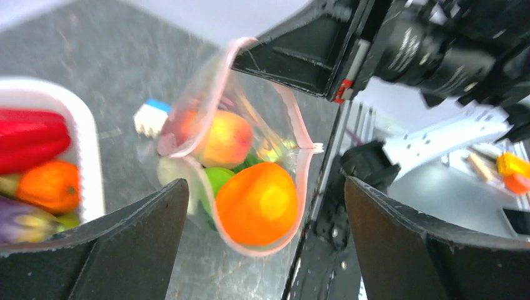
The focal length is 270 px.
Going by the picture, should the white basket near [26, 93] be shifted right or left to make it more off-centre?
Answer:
left
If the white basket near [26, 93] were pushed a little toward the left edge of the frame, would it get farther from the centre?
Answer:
yes
